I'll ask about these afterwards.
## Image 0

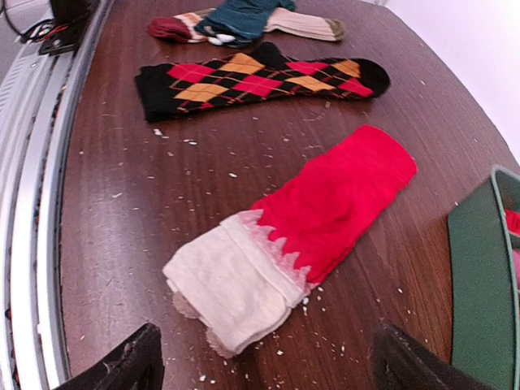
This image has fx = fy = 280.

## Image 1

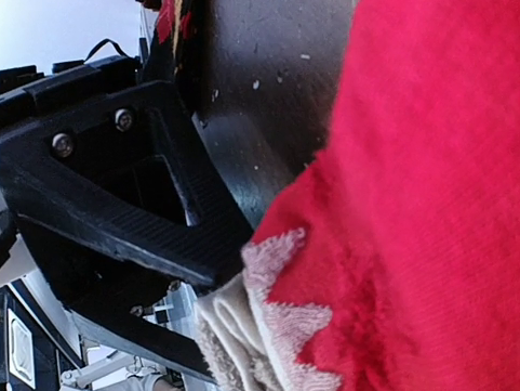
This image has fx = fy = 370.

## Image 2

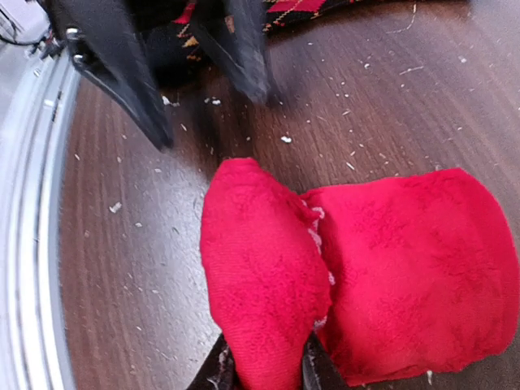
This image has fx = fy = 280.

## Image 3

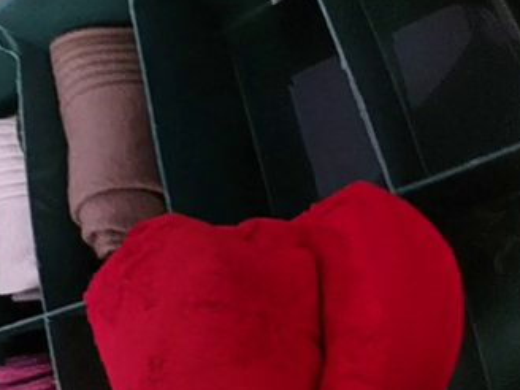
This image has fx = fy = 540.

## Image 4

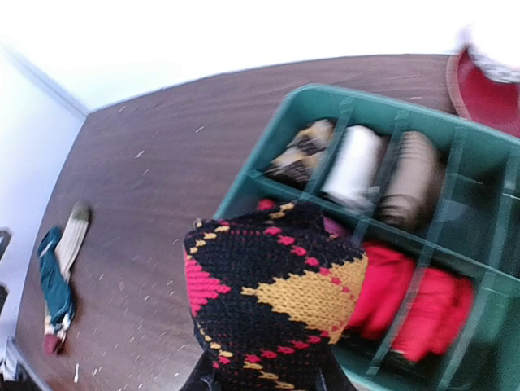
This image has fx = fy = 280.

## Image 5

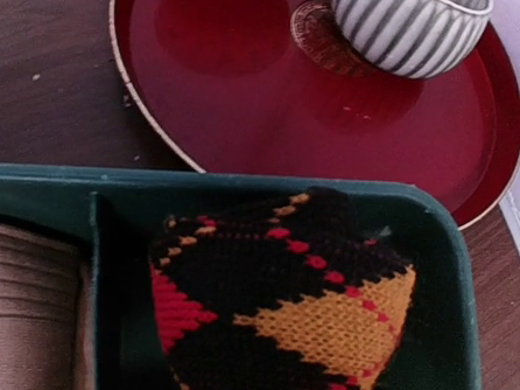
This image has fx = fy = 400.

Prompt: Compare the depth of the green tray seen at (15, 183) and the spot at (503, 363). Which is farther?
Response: The spot at (503, 363) is further away.

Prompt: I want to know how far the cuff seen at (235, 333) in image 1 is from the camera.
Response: Maybe 0.084 meters.

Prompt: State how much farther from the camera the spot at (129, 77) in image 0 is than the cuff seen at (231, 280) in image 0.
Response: About 0.106 meters further away.

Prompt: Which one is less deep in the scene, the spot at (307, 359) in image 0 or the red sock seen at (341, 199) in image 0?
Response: The spot at (307, 359) in image 0 is closer to the camera.

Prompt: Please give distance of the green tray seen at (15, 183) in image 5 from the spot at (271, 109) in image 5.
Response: Just about 0.152 meters.

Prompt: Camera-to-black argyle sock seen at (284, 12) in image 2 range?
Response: I'd say 0.159 meters.

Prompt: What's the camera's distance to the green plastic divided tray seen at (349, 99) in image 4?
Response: Its depth is about 0.265 meters.

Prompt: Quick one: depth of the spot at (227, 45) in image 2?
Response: Looks like 0.127 meters.

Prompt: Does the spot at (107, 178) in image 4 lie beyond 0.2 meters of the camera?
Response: yes

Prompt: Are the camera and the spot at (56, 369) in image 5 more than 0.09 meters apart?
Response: yes

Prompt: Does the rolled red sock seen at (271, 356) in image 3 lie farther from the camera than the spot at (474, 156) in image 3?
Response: no

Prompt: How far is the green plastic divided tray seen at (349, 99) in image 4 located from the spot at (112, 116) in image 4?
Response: It comes to 0.600 meters.

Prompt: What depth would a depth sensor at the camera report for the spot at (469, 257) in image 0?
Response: It's roughly 0.207 meters from the lens.

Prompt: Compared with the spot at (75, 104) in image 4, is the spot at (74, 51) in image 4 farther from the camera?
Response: no

